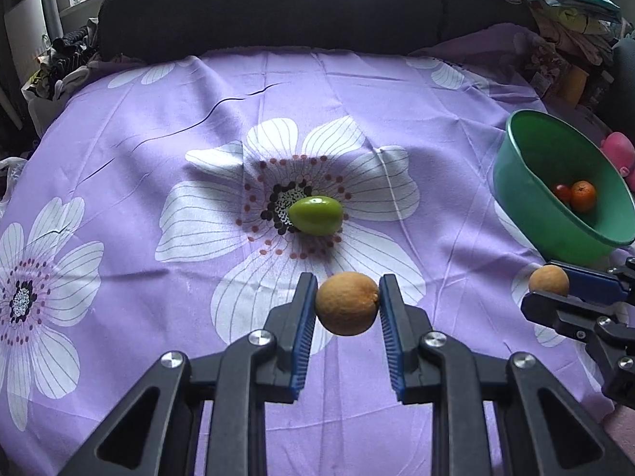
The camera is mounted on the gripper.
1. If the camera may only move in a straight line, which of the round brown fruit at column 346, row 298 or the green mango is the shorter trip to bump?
the round brown fruit
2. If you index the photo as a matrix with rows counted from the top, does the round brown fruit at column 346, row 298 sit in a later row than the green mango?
yes
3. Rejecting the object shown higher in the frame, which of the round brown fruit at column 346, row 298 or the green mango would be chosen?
the round brown fruit
